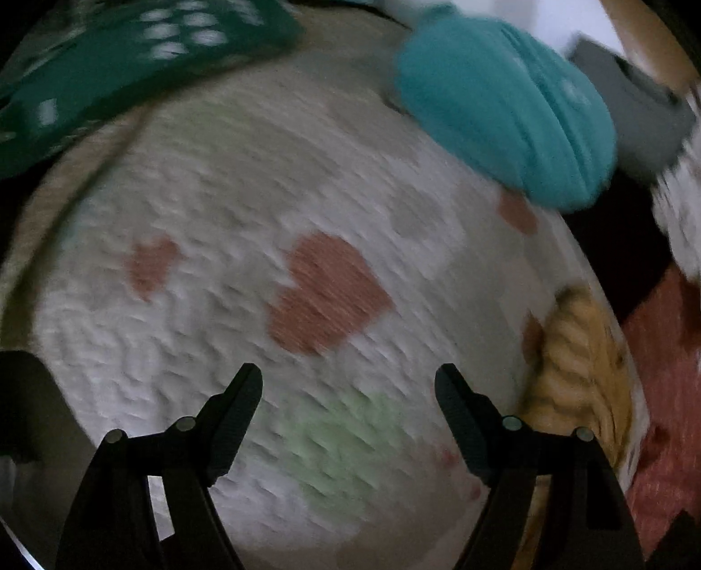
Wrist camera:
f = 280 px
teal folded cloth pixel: x=504, y=108
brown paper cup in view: No.
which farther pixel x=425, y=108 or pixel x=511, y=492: Pixel x=425, y=108.
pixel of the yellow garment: x=575, y=373
